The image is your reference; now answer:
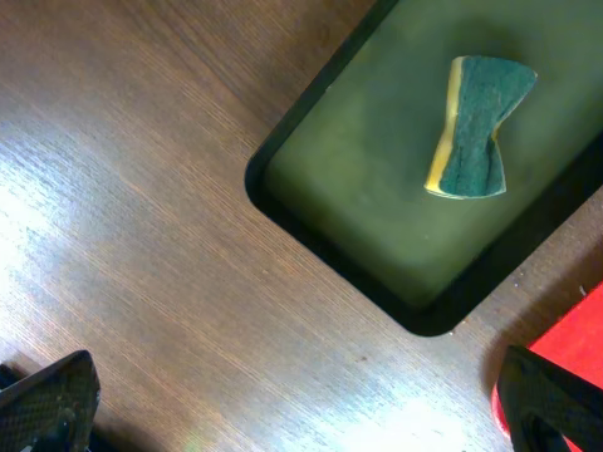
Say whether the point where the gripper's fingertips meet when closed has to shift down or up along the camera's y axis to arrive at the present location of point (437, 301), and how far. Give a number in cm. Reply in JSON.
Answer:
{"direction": "down", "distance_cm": 2.6}

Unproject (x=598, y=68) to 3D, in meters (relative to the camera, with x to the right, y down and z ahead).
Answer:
(0.207, -0.110, 0.281)

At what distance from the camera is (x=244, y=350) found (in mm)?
349

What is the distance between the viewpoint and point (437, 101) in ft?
0.959

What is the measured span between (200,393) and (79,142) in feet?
0.769

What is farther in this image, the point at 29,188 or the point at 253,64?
the point at 29,188

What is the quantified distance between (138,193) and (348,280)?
179 mm

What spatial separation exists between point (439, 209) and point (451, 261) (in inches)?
1.71

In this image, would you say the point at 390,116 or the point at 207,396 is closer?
the point at 390,116

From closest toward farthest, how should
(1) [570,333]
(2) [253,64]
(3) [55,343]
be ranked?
(2) [253,64], (1) [570,333], (3) [55,343]

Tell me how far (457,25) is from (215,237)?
0.774ft

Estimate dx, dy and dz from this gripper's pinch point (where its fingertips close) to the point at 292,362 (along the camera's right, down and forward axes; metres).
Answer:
(-0.007, 0.082, 0.253)

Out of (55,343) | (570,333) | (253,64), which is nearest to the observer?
(253,64)

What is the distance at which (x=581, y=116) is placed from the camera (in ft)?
0.945

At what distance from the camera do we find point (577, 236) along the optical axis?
311 millimetres

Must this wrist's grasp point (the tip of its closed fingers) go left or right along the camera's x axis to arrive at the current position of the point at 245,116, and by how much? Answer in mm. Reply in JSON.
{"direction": "left", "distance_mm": 41}

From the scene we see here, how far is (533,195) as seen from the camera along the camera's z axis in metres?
0.302

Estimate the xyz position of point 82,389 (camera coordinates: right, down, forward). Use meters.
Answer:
(-0.048, 0.036, 0.088)

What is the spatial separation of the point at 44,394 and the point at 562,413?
0.096 m

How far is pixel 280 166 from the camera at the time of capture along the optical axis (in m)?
0.309

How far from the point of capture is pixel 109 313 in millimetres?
349

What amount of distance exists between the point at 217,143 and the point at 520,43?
227 mm

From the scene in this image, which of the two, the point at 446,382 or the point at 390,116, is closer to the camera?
the point at 390,116

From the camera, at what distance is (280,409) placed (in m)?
0.359

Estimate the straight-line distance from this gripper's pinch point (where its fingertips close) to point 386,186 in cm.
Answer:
23.2

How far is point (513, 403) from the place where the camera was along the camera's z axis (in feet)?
0.295

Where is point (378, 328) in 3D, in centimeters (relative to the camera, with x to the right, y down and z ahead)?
(6.4, 8.5, 33.6)
